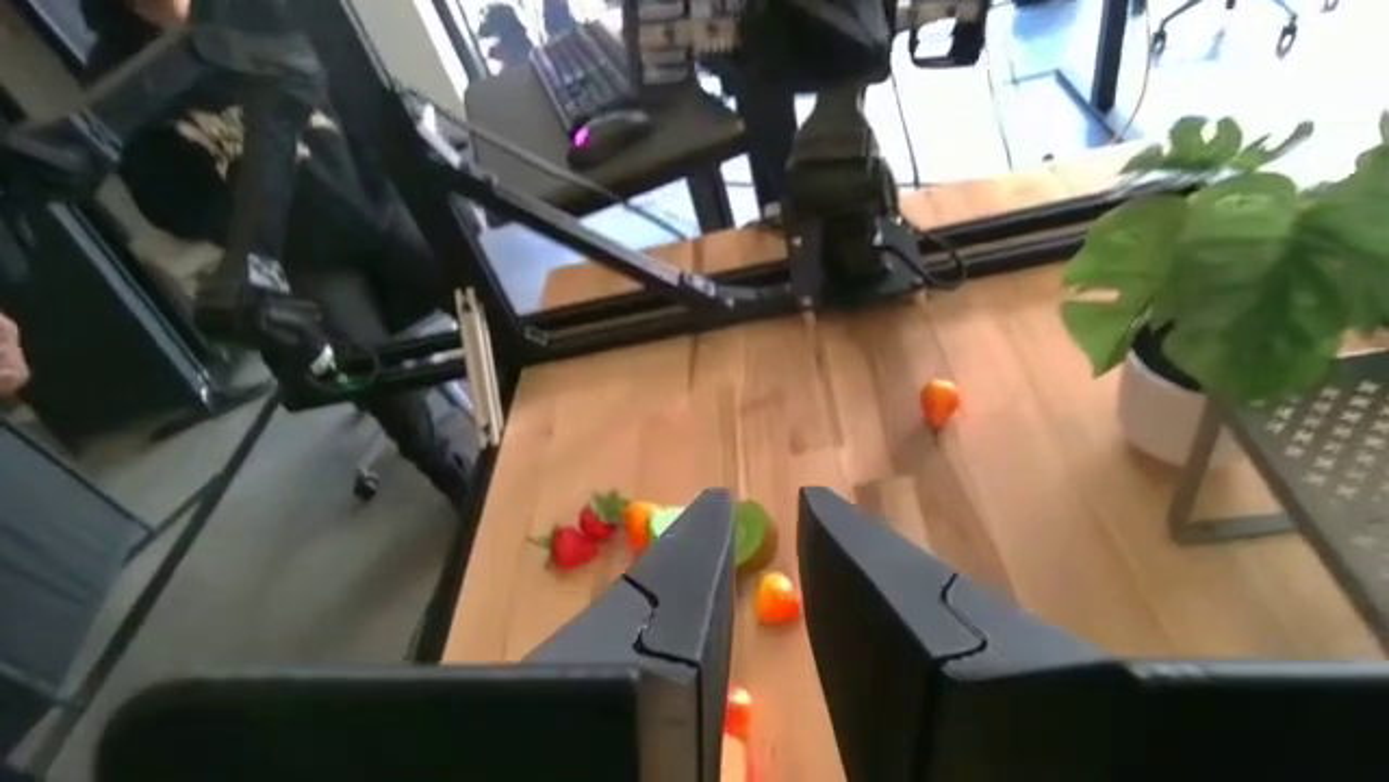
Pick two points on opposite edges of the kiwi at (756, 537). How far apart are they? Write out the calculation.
Physical size ≈ 4.6 cm
Edge pixels: (756, 502), (756, 570)
Apparent size = 570 - 502 = 68 px
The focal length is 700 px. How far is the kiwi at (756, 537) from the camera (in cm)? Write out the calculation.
Depth = focal length * physical size / apparent size = 700 * 4.6 / 68 = 47.4 cm
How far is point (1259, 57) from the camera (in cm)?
240.0
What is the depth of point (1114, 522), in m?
0.458
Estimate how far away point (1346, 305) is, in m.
0.302
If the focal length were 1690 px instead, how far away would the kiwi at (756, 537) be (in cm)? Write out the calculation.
Depth = focal length * physical size / apparent size = 1690 * 4.6 / 68 = 114.3 cm
